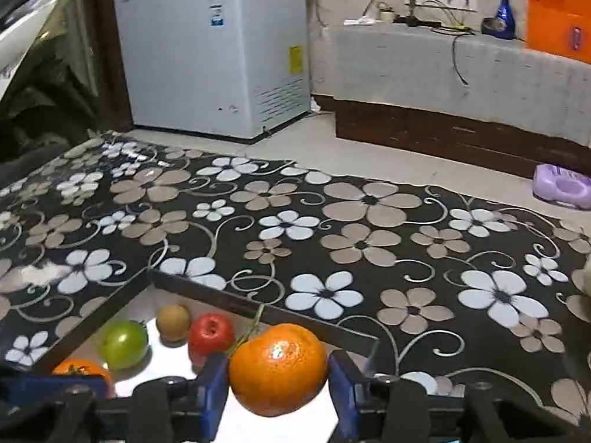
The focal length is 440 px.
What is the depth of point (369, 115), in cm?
176.1
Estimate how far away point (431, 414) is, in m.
0.085
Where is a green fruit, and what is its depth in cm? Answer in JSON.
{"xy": [124, 345], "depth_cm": 26.5}
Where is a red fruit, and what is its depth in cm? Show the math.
Position in the image: (211, 335)
Edge pixels: (188, 347), (231, 323)
Apparent span = √((231 − 188)² + (347 − 323)²) = 49 px
Real span ≈ 3.1 cm
Distance = focal length × real span / apparent span = 440 × 3.1 / 49 = 27.8 cm
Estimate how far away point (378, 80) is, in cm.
163.6
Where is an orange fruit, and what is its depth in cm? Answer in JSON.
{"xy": [280, 369], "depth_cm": 13.4}
